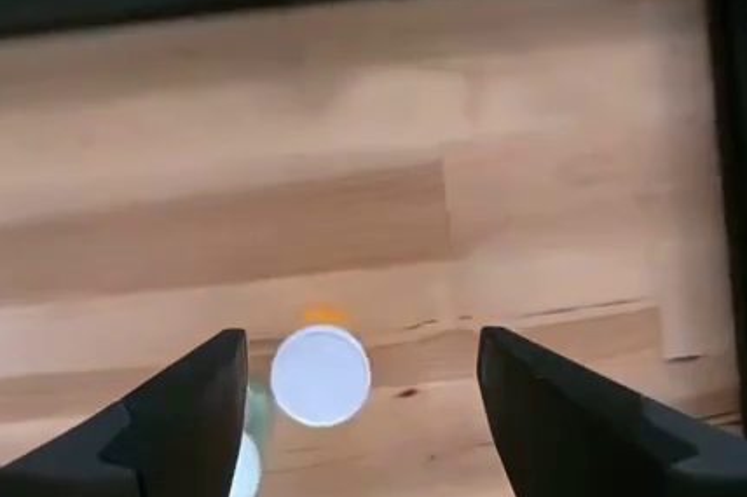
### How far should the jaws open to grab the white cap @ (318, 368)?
To grasp the white cap @ (318, 368), the gripper must open about 2.6 centimetres.

